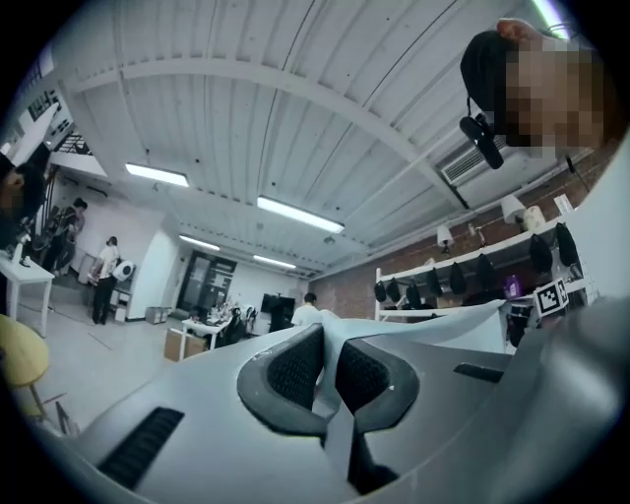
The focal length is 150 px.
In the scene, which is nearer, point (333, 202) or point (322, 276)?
point (333, 202)

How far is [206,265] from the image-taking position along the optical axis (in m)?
4.143

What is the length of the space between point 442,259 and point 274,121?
2.577 metres

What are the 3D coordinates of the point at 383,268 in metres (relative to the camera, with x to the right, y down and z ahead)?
(1.217, 0.336, 2.717)

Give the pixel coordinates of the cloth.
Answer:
(331, 369)

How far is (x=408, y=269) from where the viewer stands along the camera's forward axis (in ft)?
7.184

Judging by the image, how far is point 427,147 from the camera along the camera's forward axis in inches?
45.10

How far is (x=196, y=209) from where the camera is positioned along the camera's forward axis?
8.799 feet

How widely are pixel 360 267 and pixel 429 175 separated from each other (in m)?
2.457

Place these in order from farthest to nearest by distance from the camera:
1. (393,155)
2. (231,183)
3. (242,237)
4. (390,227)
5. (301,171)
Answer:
(242,237), (390,227), (231,183), (301,171), (393,155)

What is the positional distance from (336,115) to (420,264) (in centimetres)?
219.3

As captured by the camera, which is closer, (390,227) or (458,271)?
(458,271)

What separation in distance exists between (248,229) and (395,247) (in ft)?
10.517

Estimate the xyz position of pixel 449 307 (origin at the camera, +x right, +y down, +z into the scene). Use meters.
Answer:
(1.119, 0.493, 1.003)

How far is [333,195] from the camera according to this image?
6.713 feet

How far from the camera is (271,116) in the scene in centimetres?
110.6

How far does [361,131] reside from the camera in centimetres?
117.9

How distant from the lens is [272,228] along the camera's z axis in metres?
3.181
